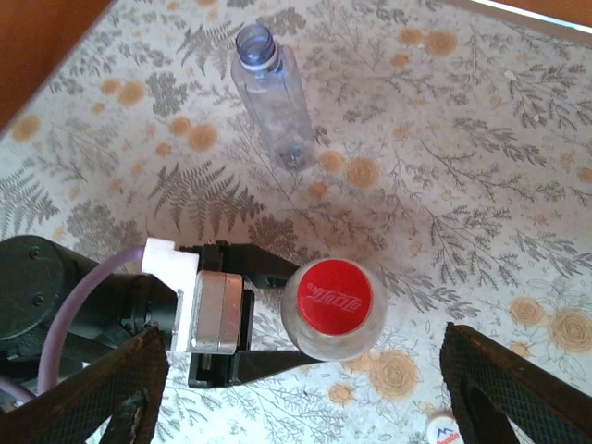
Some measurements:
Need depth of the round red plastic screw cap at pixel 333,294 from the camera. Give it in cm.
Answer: About 16.6 centimeters.
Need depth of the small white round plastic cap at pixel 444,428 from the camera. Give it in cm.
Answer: About 32.4 centimeters.
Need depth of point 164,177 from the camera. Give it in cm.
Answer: About 46.9 centimeters.
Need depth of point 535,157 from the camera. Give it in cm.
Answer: About 39.2 centimeters.
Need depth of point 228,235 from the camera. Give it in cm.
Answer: About 42.8 centimeters.
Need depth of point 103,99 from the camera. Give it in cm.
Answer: About 52.9 centimeters.
